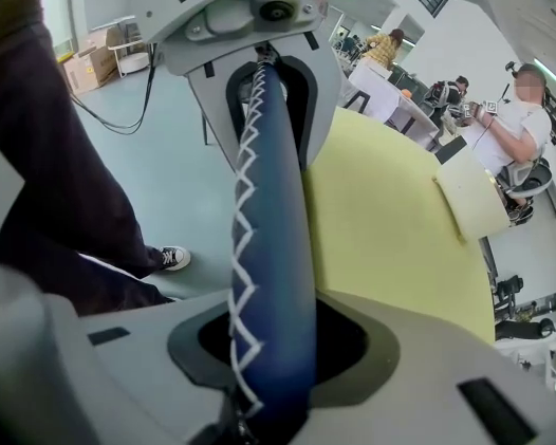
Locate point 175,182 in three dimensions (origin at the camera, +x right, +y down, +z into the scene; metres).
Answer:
(-0.682, -0.256, 0.947)

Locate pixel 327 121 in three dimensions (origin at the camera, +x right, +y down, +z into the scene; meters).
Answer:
(0.041, -0.085, 0.114)

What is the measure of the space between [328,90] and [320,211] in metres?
0.114

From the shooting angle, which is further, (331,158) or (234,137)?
(331,158)

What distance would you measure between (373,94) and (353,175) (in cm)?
139.3

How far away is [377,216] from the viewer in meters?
0.188

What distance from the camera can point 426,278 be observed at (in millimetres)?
176

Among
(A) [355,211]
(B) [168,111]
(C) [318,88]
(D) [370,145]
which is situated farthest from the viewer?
(B) [168,111]

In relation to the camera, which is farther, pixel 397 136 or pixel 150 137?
pixel 150 137

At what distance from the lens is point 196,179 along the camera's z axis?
1.007m

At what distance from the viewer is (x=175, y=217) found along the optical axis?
0.868 meters

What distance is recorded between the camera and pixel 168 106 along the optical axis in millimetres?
1200

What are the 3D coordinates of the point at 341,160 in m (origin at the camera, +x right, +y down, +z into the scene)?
(0.093, -0.091, 0.211)

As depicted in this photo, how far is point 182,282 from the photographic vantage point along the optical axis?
2.462 feet

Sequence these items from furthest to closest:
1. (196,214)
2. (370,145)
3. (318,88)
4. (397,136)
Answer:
(196,214) → (397,136) → (370,145) → (318,88)

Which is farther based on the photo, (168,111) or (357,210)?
(168,111)

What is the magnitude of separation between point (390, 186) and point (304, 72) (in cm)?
22.4

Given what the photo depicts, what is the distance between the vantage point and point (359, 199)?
0.619 ft

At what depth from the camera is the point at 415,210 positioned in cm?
22.6

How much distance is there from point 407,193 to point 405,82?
4.071m

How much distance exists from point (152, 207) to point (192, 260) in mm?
415

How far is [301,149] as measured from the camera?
129 mm

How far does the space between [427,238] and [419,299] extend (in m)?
0.115
